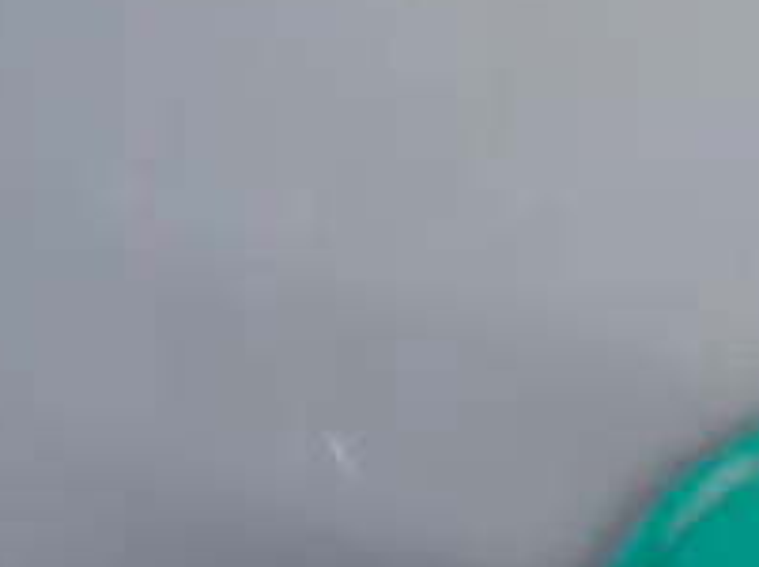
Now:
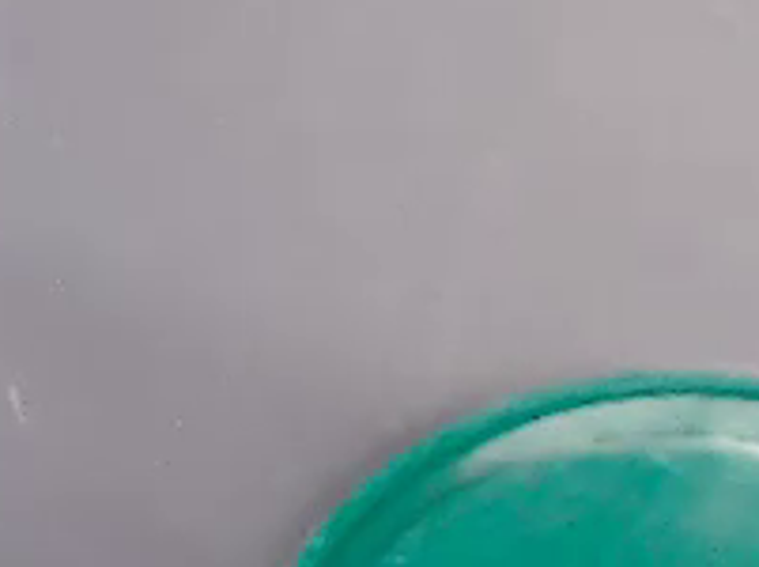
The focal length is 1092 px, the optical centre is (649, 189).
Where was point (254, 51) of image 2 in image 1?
[540, 151]
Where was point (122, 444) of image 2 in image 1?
[434, 475]
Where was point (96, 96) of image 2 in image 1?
[388, 191]
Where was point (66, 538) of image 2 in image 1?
[372, 560]
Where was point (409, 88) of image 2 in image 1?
[678, 179]
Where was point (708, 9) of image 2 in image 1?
out of view
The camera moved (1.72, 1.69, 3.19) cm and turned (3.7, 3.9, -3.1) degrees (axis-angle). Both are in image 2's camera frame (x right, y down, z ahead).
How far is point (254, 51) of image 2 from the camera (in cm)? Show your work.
Same point in image 1: (540, 151)
Lens distortion: too large to triangulate
Estimated depth ≈ 10.1 cm
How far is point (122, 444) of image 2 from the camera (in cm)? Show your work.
Same point in image 1: (434, 475)
Lens distortion: too large to triangulate
Estimated depth ≈ 9.8 cm
